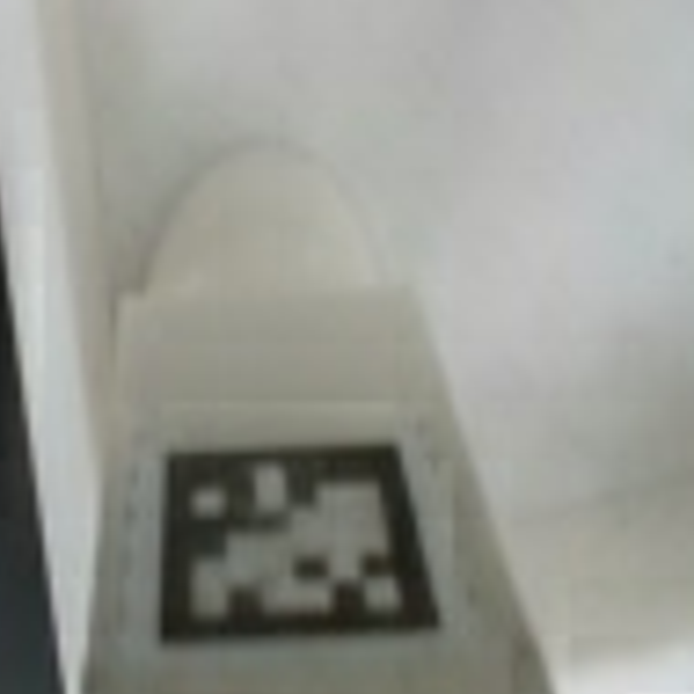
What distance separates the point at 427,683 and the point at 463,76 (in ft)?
0.275

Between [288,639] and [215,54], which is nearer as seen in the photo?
[288,639]

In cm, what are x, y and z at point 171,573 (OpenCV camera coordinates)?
(-1.3, 0.9, 8.2)

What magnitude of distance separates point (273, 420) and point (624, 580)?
0.072 meters

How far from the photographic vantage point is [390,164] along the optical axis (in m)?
0.154

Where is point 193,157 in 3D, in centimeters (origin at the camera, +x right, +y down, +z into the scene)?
(-2.0, -1.4, 15.2)

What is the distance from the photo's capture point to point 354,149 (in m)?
0.153

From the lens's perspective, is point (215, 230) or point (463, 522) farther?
point (215, 230)

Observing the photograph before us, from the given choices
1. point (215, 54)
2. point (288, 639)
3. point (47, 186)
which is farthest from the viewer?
point (215, 54)

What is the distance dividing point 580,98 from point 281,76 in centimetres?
3.9

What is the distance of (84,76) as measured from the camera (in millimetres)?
148

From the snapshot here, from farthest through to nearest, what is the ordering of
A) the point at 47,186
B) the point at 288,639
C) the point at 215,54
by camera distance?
the point at 215,54 → the point at 47,186 → the point at 288,639

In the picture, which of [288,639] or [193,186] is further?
[193,186]

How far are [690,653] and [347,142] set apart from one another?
2.18 inches

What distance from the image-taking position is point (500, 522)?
0.541 ft

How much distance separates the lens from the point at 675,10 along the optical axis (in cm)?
15.4

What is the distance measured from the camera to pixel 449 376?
160 mm

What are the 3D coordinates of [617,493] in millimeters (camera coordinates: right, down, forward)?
(37, 12, 165)

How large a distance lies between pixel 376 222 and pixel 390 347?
1.97 inches

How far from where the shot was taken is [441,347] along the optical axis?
0.159m

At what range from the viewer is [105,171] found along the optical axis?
15.1 cm

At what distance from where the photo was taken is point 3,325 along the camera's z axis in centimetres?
15.6
